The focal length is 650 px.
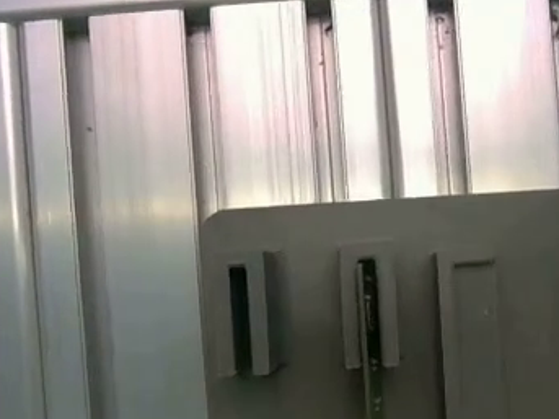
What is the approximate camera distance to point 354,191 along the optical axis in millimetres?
210

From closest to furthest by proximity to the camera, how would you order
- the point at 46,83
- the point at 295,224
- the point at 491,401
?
the point at 491,401
the point at 295,224
the point at 46,83

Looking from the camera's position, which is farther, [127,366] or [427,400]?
[127,366]

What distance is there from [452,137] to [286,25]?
6.6 cm

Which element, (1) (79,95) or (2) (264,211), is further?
(1) (79,95)

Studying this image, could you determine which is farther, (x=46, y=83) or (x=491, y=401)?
(x=46, y=83)

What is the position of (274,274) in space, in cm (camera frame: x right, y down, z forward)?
(-0.1, 2.0, 19.6)

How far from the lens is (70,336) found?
218 mm

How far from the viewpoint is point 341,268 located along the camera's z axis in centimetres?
18.4

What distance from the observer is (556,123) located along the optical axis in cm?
20.4

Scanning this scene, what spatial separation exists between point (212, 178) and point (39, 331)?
7.6cm

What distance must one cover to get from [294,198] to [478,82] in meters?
0.07

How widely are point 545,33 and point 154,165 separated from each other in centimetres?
13.5

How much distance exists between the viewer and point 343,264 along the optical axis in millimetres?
183

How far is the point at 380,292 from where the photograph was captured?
0.18 meters

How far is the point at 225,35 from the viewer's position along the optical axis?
8.77 inches

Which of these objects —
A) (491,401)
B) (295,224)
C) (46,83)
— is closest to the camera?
(491,401)

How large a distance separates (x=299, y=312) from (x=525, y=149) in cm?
9.0

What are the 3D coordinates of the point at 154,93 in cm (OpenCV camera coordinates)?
(-4.0, -3.7, 22.4)

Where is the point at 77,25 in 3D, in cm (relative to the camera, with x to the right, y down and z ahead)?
(-6.6, -6.0, 23.3)

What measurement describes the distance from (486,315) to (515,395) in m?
0.03

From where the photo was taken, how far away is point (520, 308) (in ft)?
0.62

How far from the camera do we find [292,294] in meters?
0.20
